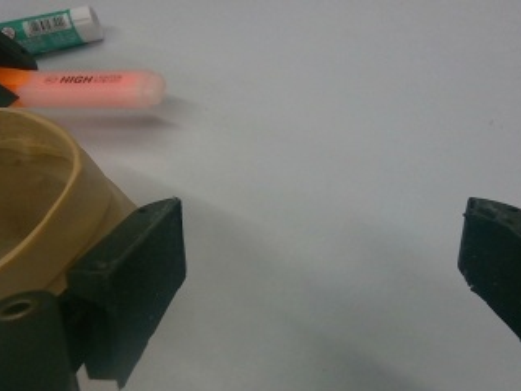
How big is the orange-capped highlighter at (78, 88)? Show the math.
Real size: about 9.1 cm
Endpoints: (5, 87), (163, 90)
Size in the image = sqrt((163 - 5)^2 + (90 - 87)^2) = 158 px
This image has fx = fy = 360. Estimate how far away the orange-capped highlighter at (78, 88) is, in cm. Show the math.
Distance = focal length * real size / size in the image = 360 * 9.1 / 158 = 20.7 cm
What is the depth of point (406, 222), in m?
0.175
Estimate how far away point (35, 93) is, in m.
0.201
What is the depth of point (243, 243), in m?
0.174
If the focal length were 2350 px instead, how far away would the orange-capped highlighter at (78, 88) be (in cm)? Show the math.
Distance = focal length * real size / size in the image = 2350 * 9.1 / 158 = 135.3 cm
